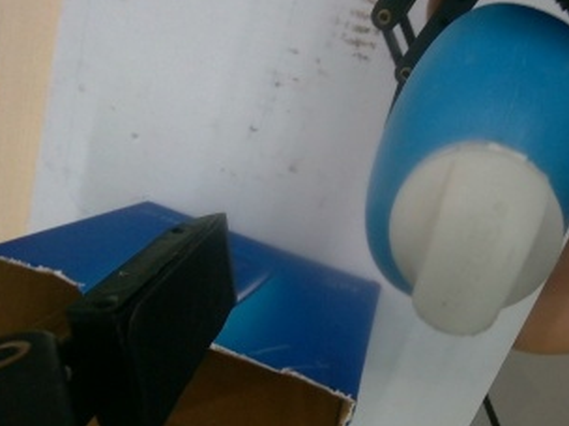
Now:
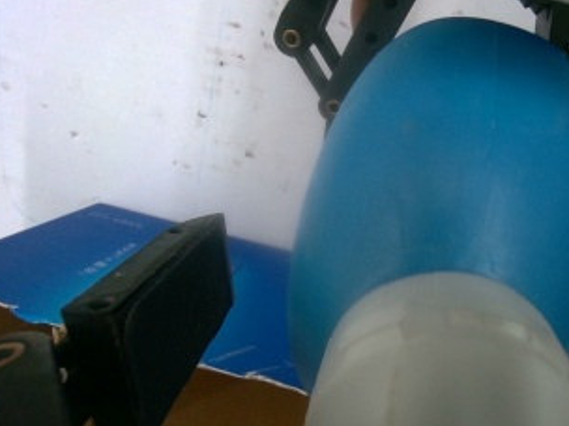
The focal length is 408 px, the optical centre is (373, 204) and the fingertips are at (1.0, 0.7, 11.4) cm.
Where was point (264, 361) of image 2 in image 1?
[298, 359]
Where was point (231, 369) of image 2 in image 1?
[269, 362]
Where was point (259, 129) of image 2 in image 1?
[304, 147]
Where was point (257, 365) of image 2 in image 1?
[291, 362]
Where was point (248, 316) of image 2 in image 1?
[282, 318]
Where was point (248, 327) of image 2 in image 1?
[282, 327]
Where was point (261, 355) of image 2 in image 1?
[294, 353]
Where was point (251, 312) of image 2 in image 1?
[285, 315]
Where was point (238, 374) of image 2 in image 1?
[275, 368]
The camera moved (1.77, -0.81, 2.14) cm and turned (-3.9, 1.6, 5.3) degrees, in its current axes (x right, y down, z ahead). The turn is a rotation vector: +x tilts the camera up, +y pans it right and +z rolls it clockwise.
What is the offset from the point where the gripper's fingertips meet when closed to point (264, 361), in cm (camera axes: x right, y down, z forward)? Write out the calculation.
Match in image 1: (298, 359)
Lens distortion: small
Without the rotation = (298, 359) rotated by (3.9, -1.6, -5.3) degrees = (301, 335)
Disparity in x = 301 - 264 = 37 px
Pixels from centre = 301 - 373 = -72 px
Depth = (focal length * move right - pixels from centre * move ahead) / disparity = (408 * 1.77 - (-72) * 2.14) / 37 = (722.16 - (-154.08)) / 37 = 876.24 / 37 = 23.7 cm
Right of the camera = (x - centre x) * depth / focal length = (264 - 373) * 23.7 / 408 = -6.3 cm
Down from the camera = (y - centre y) * depth / focal length = (361 - 204) * 23.7 / 408 = 9.1 cm
Offset = (right, down, depth) - fingertips = (-6.3, 9.1, 23.7) - (1.0, 0.7, 11.4) = (-7.3, 8.4, 12.3) cm
Between the fingers? no
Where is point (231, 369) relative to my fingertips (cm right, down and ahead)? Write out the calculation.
Match in image 1: (269, 362)
Lens distortion: small
Without the rotation = (269, 362) rotated by (3.9, -1.6, -5.3) degrees = (273, 341)
Disparity in x = 273 - 231 = 42 px
Pixels from centre = 273 - 373 = -100 px
Depth = (focal length * move right - pixels from centre * move ahead) / disparity = (408 * 1.77 - (-100) * 2.14) / 42 = (722.16 - (-214)) / 42 = 936.16 / 42 = 22.3 cm
Right of the camera = (x - centre x) * depth / focal length = (231 - 373) * 22.3 / 408 = -7.8 cm
Down from the camera = (y - centre y) * depth / focal length = (369 - 204) * 22.3 / 408 = 9.0 cm
Offset = (right, down, depth) - fingertips = (-7.8, 9.0, 22.3) - (1.0, 0.7, 11.4) = (-8.8, 8.3, 10.9) cm
Between the fingers? no
